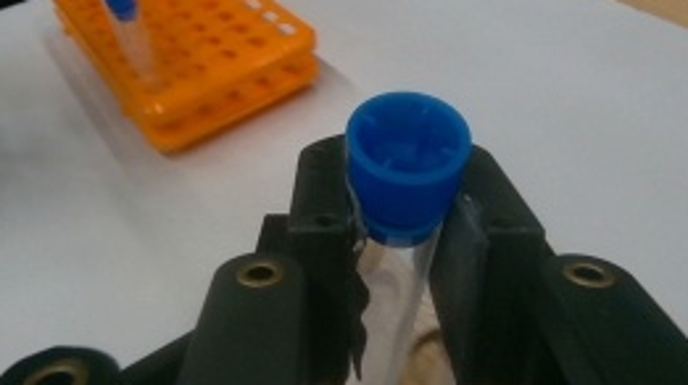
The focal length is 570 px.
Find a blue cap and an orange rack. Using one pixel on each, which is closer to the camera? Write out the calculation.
Blue cap: pixel (407, 130), depth ≈ 8.0 cm
Orange rack: pixel (230, 43), depth ≈ 37.3 cm
Comparison: 8.0 < 37.3
Answer: blue cap
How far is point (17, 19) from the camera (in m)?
0.524
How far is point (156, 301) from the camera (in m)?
0.291
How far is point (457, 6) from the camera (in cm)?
46.8
